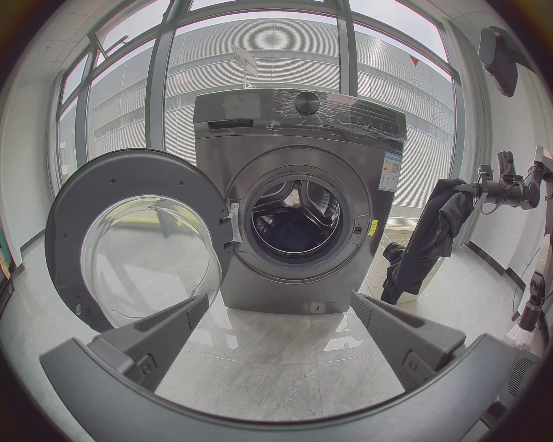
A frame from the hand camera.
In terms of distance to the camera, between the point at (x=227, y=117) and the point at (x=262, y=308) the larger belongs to the point at (x=262, y=308).
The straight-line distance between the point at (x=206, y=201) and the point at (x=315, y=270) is 418 mm.
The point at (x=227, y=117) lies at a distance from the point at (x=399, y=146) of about 464 mm.
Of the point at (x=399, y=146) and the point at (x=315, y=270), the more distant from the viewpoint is the point at (x=315, y=270).
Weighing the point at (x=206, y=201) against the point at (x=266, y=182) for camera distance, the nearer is the point at (x=206, y=201).
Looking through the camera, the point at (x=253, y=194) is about 406 mm away.
